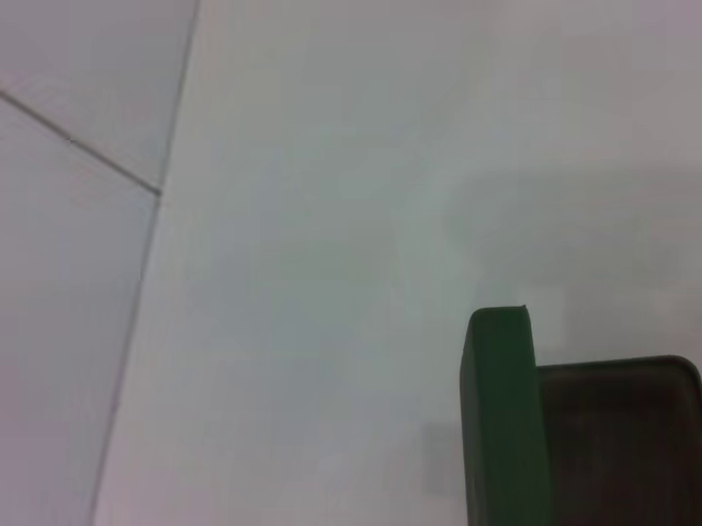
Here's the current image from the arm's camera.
Input: Find the distance between the point at (191, 361) and the camera.
A) 11.4 cm
B) 38.7 cm
C) 21.0 cm
Output: B) 38.7 cm
Input: Could you check which is nearer to the camera, the point at (222, 33) or the point at (332, 139)?
A) the point at (222, 33)
B) the point at (332, 139)
Output: B) the point at (332, 139)
Input: distance camera the point at (211, 462)
A) 19.6 cm
B) 113.2 cm
C) 35.1 cm
D) 63.0 cm
Output: C) 35.1 cm
Input: camera to the point at (592, 354) distance pls
A) 27.1 cm
B) 47.4 cm
Output: A) 27.1 cm
Input: What's the range from the camera to the point at (51, 267)?
A) 36.0 cm
B) 56.5 cm
Output: A) 36.0 cm
Input: How far away from the viewer does the point at (247, 496) sit?
A) 17.3 cm
B) 63.2 cm
C) 33.1 cm
D) 120.7 cm
Output: C) 33.1 cm
Input: Measure how far the point at (247, 496) and the point at (332, 139) are from each other.
A) 35.1 cm
B) 11.9 cm
C) 20.5 cm
D) 6.9 cm
Output: C) 20.5 cm
